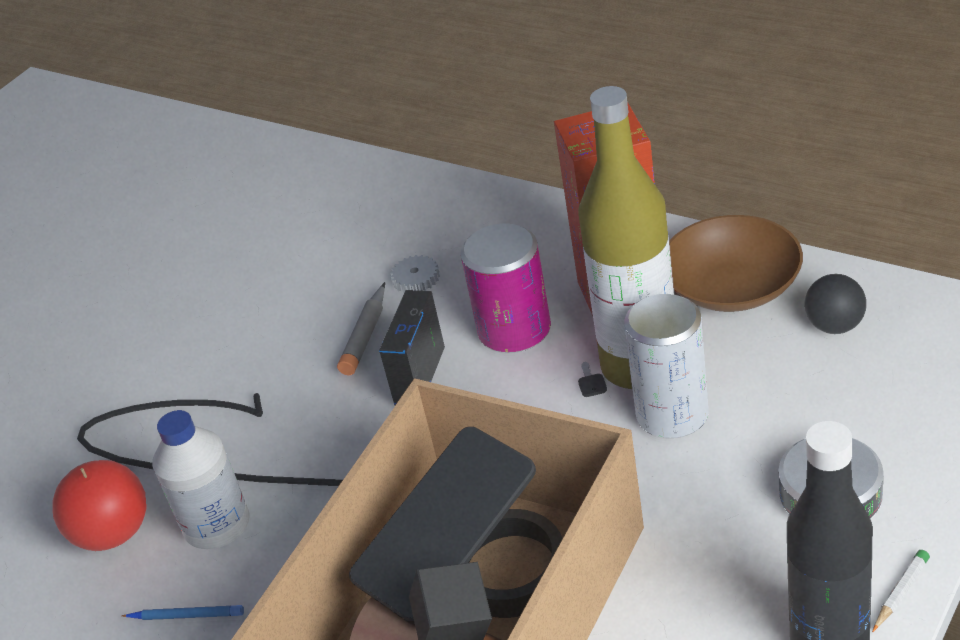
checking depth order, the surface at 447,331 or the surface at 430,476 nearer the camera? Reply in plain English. Pretty sure it's the surface at 430,476.
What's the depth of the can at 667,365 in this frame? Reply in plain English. I'd say 1.25 m.
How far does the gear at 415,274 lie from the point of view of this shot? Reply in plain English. Around 1.53 m.
